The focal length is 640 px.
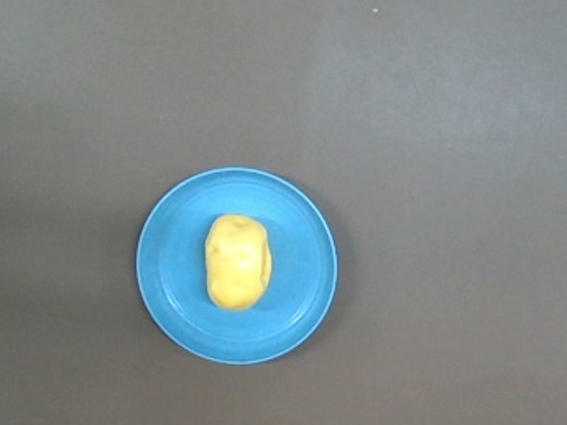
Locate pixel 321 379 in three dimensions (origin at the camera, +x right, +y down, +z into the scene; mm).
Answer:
(41, 180, 668)

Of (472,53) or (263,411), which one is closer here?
(472,53)

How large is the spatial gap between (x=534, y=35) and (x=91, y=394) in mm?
590

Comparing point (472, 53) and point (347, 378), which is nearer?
point (472, 53)

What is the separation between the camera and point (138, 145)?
65.9cm

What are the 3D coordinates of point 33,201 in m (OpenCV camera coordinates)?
(-0.253, -0.010, 0.675)

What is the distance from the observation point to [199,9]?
0.640 metres

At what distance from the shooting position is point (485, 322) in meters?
0.647

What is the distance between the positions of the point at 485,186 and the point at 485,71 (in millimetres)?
113

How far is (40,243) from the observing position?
67.9 centimetres

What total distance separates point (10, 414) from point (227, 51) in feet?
1.484

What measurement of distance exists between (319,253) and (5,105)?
1.134 feet

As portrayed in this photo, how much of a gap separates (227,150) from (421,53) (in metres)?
0.214

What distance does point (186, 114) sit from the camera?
65.2 centimetres

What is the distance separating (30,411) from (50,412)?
0.071 ft

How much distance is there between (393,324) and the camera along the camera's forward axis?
656 mm

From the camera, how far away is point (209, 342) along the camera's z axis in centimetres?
65.8

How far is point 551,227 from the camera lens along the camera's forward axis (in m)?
0.631

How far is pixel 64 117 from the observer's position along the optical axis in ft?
2.174

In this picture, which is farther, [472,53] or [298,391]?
[298,391]

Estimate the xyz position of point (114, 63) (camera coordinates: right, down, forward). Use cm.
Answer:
(-16.4, -14.5, 65.3)
